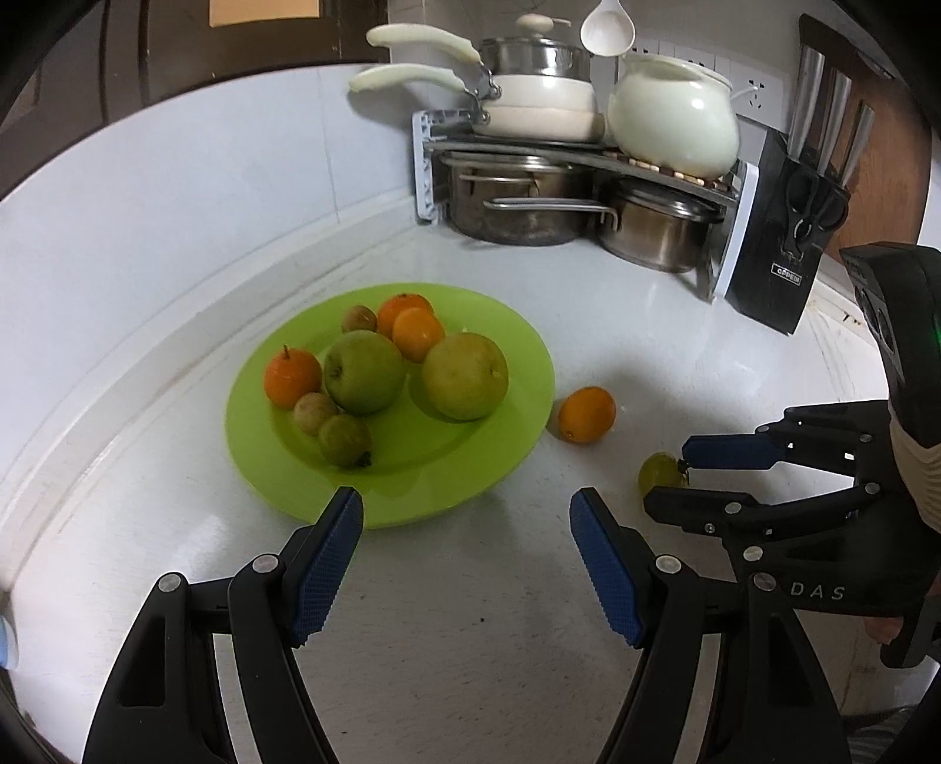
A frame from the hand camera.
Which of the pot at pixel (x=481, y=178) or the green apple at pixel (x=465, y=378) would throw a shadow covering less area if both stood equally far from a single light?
the green apple
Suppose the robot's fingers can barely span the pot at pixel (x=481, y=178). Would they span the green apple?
yes
